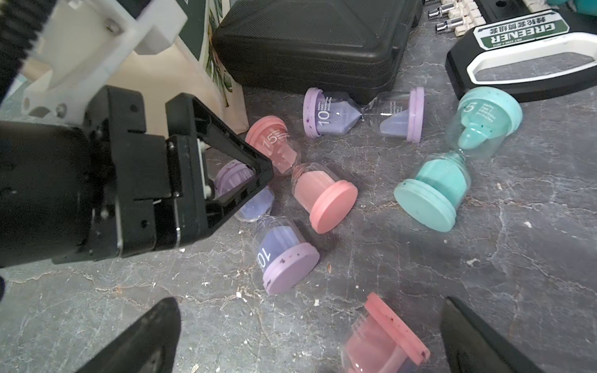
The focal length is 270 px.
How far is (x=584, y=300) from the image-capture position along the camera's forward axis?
0.525ft

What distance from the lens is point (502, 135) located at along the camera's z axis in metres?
0.19

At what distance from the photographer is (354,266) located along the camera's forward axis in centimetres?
20.7

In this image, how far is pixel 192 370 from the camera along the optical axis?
21.2 centimetres

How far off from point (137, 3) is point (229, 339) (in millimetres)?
213

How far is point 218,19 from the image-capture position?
325mm

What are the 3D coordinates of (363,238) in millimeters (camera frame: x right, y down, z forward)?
(52, 38, 213)

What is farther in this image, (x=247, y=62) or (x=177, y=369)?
(x=247, y=62)

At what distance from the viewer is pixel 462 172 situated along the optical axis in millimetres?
181

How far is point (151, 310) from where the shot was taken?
0.296ft

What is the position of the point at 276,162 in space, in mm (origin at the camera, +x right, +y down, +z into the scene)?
(-19, -21, 243)

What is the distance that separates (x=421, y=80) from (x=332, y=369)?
0.25 m

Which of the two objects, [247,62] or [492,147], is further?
[247,62]

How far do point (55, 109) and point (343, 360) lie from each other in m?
0.19

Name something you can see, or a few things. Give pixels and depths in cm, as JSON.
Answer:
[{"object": "pink hourglass", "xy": [381, 344], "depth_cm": 15.3}]

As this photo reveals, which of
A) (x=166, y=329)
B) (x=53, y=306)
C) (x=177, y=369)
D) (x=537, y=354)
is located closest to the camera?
(x=166, y=329)

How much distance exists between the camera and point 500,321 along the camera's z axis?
169 millimetres

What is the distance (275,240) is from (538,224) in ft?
0.61
